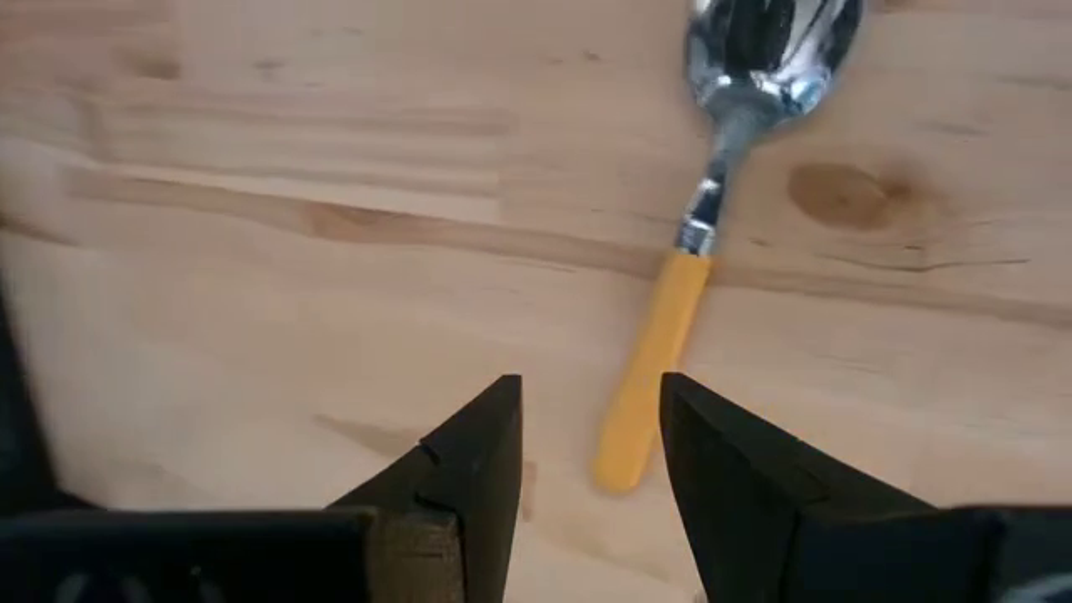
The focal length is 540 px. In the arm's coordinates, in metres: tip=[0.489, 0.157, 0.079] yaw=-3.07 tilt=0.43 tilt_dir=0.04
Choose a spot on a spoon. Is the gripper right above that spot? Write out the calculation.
Spoon: pixel (700, 235)
Going straight down, the gripper lands at: (678, 286)
Error right in the image ≈ 0.005 m
Error up in the image ≈ 0.018 m
Image right, in the arm's axes = (cos(yaw), sin(yaw)) = (cos(-3.07), sin(-3.07)) = (-0.997, -0.072)
Image up, in the arm's axes = (-sin(yaw), cos(yaw)) = (0.072, -0.997)
Move = error right × image right + error up × image up = 0.005 × (-0.997, -0.072) + 0.018 × (0.072, -0.997) = (-0.004, -0.018) m
Goal = tip + move = (0.489, 0.157) + (-0.004, -0.018) = (0.485, 0.139) m
Distance to move = √((-0.004)² + (-0.018)²) = 0.018 m
Lined up (within 0.02 m)? 0.018 < 0.02, so yes
